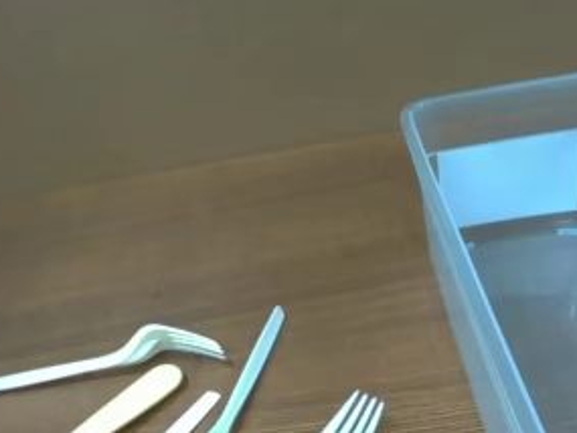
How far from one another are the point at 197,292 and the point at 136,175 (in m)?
0.227

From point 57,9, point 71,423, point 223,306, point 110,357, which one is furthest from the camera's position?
point 57,9

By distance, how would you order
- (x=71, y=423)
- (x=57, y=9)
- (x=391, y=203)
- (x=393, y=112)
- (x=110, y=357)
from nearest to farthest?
(x=71, y=423) < (x=110, y=357) < (x=391, y=203) < (x=57, y=9) < (x=393, y=112)

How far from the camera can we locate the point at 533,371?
32.3 centimetres

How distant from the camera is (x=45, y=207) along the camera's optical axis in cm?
60.7

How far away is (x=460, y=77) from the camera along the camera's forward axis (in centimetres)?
58.8

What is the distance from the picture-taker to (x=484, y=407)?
0.292 m

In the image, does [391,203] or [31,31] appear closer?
[391,203]

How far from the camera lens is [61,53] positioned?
57.5 centimetres

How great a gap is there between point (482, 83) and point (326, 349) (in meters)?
0.332

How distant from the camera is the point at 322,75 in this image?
587 millimetres

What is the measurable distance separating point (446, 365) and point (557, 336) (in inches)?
2.41

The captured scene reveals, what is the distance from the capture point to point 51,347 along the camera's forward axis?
0.418m

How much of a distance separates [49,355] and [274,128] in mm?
295

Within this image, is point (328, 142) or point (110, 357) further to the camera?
point (328, 142)

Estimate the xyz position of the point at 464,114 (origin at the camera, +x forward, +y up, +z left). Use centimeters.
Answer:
(39.0, 6.0, -10.4)

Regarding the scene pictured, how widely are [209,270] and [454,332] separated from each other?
0.183m

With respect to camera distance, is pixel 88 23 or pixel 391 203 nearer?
pixel 391 203

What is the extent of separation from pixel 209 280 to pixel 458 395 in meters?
0.196

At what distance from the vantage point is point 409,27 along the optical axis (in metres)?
0.567

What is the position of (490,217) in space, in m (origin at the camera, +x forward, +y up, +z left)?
(0.425, -0.001, -0.131)

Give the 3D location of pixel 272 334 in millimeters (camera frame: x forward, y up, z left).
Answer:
(387, -70, 10)

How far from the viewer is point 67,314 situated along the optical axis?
17.63 inches
